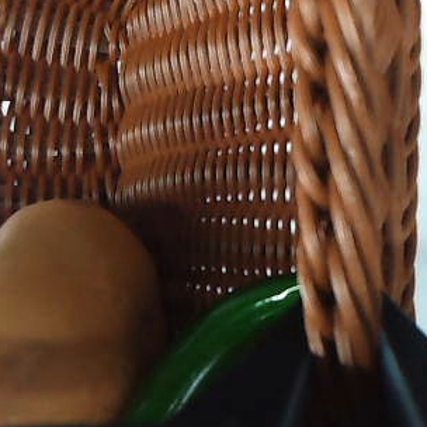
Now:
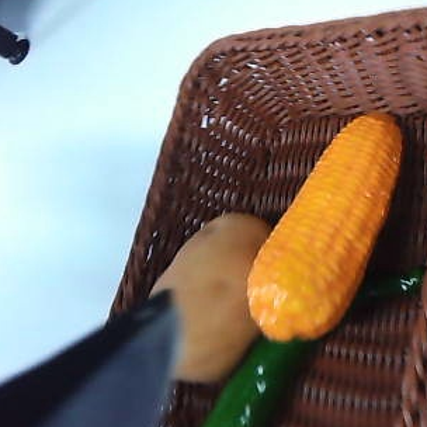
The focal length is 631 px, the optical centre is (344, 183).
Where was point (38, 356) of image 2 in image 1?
hidden
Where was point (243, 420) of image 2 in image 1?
on the gripper
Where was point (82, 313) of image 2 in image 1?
hidden
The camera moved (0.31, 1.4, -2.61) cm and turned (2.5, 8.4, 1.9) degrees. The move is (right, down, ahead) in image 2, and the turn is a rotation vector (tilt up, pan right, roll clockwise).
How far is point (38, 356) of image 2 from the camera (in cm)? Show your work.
In image 1: hidden, so can't triangulate
Depth by eye ≈ 46.5 cm
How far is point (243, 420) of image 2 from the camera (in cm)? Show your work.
In image 1: it moves with the camera, so can't triangulate
Depth by eye ≈ 8.1 cm
